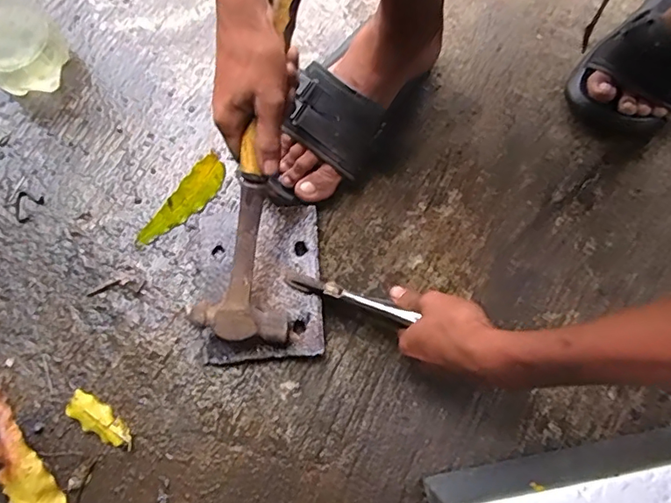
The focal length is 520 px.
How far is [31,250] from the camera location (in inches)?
20.98

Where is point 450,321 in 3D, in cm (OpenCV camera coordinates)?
(8.9, 5.6, 41.7)

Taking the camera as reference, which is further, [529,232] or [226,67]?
[529,232]

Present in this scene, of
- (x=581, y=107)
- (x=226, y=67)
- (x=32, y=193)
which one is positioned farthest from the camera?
(x=581, y=107)

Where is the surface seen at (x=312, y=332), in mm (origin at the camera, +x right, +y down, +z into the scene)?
(-24, 80, 504)

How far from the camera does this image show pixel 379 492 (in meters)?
0.488

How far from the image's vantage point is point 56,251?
1.750 ft

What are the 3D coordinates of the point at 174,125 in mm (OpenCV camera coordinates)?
(-183, -140, 574)

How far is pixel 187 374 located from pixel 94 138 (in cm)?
28.7

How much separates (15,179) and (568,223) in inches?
23.76

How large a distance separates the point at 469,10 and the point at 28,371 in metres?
0.646

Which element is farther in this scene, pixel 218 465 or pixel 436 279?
pixel 436 279

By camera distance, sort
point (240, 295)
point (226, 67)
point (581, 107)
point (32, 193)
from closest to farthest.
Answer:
point (226, 67)
point (240, 295)
point (32, 193)
point (581, 107)

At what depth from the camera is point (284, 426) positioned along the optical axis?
0.497 meters

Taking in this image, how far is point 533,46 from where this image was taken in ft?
2.130

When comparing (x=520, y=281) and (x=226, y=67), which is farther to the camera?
(x=520, y=281)

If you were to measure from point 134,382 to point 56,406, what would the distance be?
0.266ft

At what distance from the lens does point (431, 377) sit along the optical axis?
526 mm

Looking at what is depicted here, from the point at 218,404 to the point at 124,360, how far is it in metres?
0.107

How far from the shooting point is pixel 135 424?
489 mm

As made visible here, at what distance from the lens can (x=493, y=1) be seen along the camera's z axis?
0.669m

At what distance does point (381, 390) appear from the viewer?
0.517 m

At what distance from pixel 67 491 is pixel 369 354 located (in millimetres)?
324
